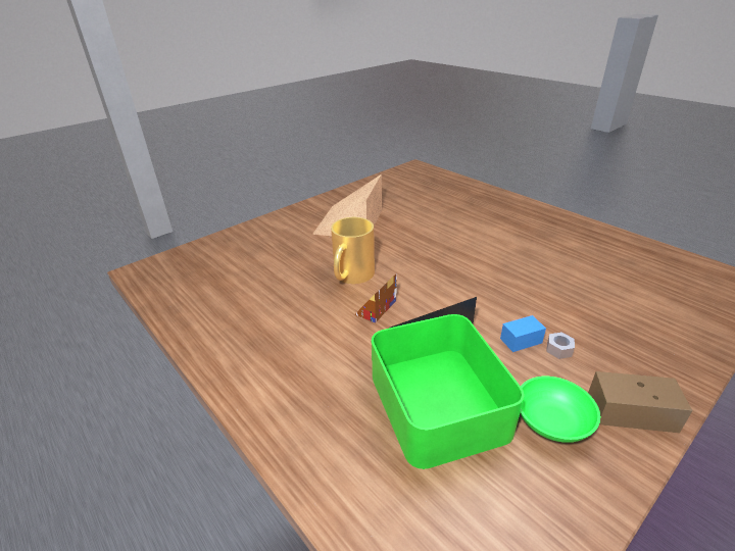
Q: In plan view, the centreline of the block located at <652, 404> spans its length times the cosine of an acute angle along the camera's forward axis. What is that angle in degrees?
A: 80 deg
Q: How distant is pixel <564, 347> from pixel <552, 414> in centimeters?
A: 10.9 cm
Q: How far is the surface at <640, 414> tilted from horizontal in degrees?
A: 90 deg
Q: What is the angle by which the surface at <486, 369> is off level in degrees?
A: 90 deg
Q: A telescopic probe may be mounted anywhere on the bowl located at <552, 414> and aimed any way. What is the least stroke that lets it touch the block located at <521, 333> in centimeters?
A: 7.0 cm
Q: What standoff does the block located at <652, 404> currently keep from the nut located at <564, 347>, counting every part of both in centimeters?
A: 6.1 cm
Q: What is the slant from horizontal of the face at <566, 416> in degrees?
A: 1 deg
